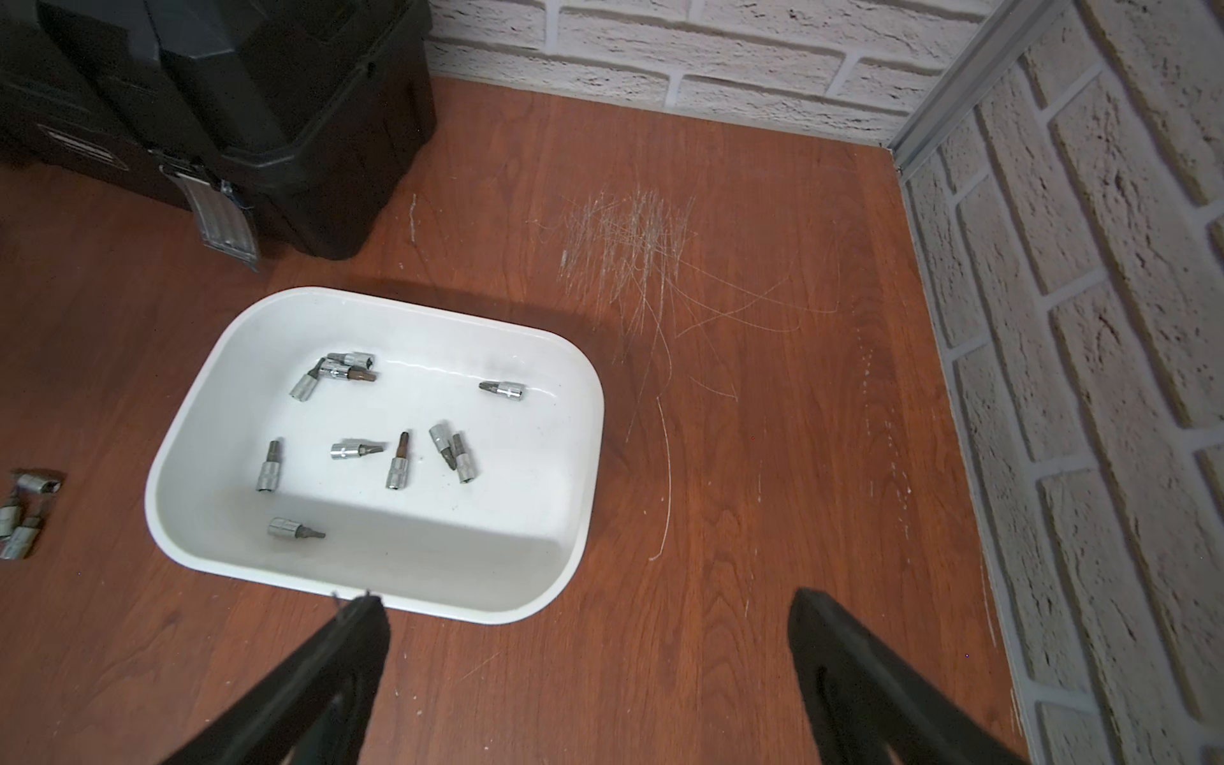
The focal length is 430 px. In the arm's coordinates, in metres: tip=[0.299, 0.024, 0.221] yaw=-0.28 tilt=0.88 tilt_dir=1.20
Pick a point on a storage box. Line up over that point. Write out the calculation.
Storage box: at (517, 503)
Spot straight below the gripper: (563, 596)
Error right in the picture ≈ -0.032 m
Error up in the picture ≈ 0.054 m
Picture right, in the arm's axes = (cos(yaw), sin(yaw)) = (cos(-0.28), sin(-0.28)) = (0.961, -0.276)
Picture up, in the arm's axes = (-sin(yaw), cos(yaw)) = (0.276, 0.961)
Move = error right · picture right + error up · picture up = -0.032 · (0.961, -0.276) + 0.054 · (0.276, 0.961) = (-0.016, 0.061) m
New position = tip + move = (0.299, 0.024) + (-0.016, 0.061) = (0.283, 0.085) m
Distance to move = √((-0.016)² + 0.061²) = 0.063 m
Already lined up (within 0.02 m)? 0.063 ≥ 0.02, so no
